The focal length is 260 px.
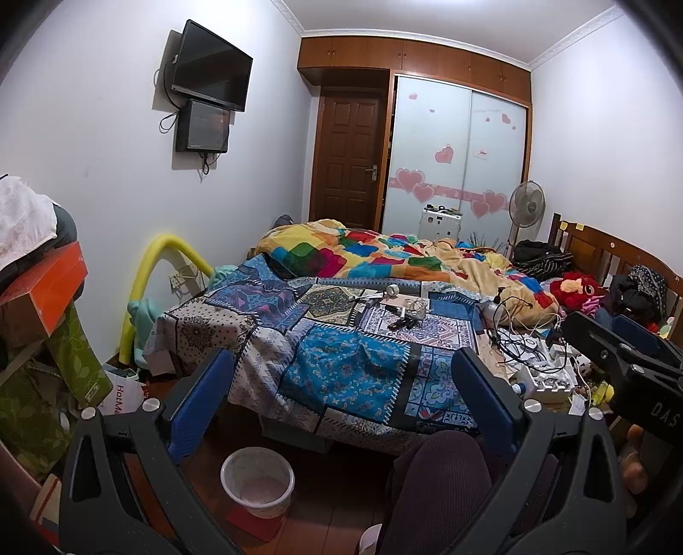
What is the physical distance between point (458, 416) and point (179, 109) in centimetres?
168.8

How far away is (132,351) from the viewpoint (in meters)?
0.878

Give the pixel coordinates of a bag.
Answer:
(124, 394)

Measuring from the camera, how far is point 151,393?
2.576 feet

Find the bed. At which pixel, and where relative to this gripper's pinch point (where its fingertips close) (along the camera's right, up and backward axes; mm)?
(341, 354), offset (-1, -143, -439)

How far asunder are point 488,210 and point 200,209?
2.545m

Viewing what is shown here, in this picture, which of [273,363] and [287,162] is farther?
[287,162]

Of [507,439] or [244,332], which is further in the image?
[244,332]

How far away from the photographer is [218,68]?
100.9 centimetres

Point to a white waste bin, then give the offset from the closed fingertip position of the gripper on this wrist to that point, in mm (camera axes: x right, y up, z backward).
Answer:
(257, 480), offset (-251, -571, -437)

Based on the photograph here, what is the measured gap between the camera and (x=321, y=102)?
2.771 m

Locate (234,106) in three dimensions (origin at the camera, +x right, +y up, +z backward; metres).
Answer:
(-0.677, 1.065, -1.296)

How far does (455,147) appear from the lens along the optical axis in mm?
2172

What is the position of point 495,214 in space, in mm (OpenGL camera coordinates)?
(1578, 621, -2315)

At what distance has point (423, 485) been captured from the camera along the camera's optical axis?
0.859 ft

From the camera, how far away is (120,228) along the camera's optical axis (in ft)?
2.704

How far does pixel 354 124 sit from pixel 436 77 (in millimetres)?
1192

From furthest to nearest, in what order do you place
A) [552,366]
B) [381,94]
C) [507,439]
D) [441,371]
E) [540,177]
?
1. [381,94]
2. [540,177]
3. [552,366]
4. [441,371]
5. [507,439]

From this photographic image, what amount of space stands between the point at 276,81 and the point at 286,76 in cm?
24.3

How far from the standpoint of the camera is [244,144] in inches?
66.39
